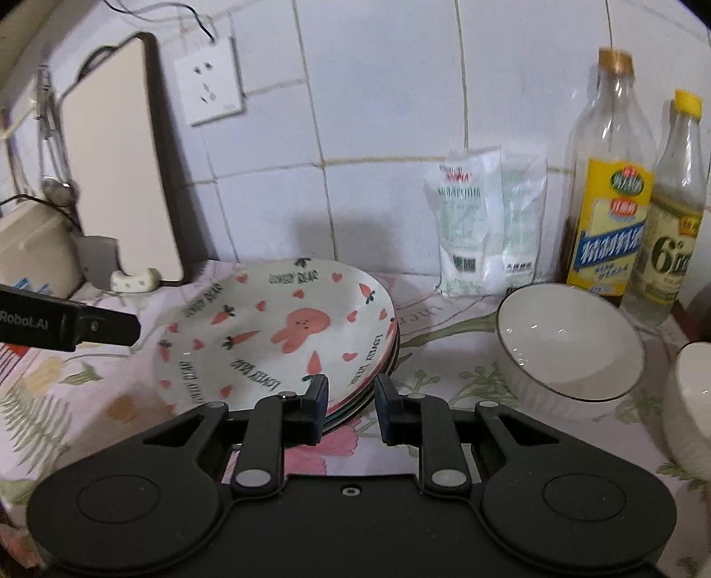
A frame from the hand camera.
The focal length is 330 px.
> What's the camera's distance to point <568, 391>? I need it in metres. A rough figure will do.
~0.21 metres
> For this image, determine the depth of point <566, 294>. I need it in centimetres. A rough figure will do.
~23 centimetres
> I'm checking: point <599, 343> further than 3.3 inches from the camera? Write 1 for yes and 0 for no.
1
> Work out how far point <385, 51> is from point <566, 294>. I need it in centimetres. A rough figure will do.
~27 centimetres
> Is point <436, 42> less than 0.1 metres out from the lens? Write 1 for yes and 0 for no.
0
